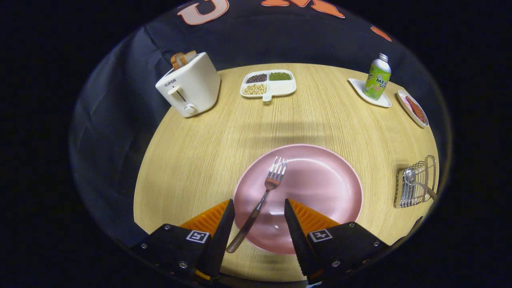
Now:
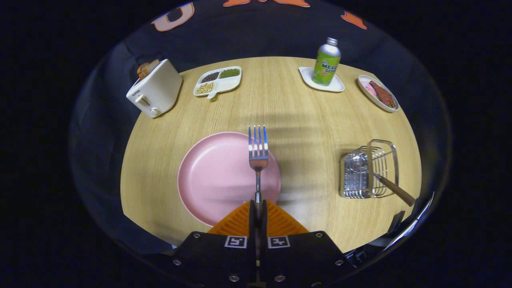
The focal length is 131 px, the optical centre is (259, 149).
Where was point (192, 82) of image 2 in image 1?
[234, 82]
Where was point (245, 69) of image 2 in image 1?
[294, 74]
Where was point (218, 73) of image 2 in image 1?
[266, 75]
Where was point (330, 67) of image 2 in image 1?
[383, 82]
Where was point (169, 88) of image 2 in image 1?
[210, 84]
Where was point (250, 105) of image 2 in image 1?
[313, 113]
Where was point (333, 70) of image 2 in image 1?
[385, 85]
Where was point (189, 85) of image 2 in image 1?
[230, 84]
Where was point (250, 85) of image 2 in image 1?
[307, 92]
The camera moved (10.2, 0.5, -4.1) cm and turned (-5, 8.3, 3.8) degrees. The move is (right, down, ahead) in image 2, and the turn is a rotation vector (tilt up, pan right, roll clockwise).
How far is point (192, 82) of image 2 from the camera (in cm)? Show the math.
Same point in image 1: (234, 82)
Lens distortion: too large to triangulate
Depth by eye ≈ 41.8 cm
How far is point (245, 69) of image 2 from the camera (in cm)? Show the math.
Same point in image 1: (294, 74)
Lens distortion: too large to triangulate
Depth by eye ≈ 41.3 cm
